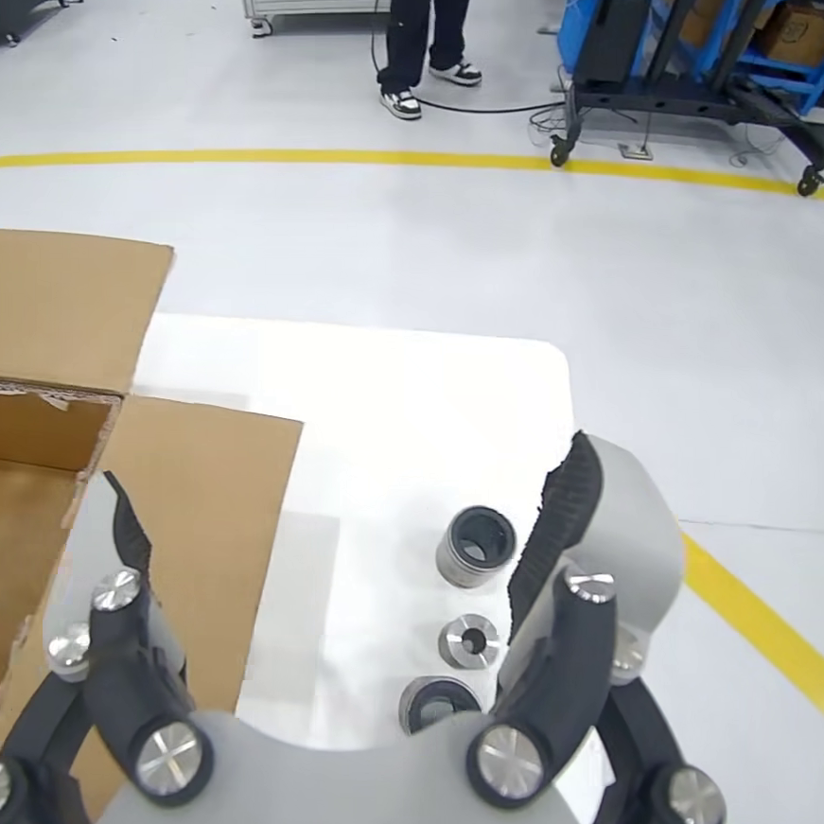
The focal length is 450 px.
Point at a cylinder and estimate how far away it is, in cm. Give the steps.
Location: (478, 542)
Endpoints: (450, 523), (498, 570)
Span in pixels = sqrt((498 - 450)^2 + (570 - 523)^2) = 67 px
True span: about 4.9 cm
Distance from the camera = focal length * true span / span in pixels = 450 * 4.9 / 67 = 32.9 cm
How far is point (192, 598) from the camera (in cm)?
23.8
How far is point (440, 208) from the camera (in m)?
1.597
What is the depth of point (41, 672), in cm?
22.4
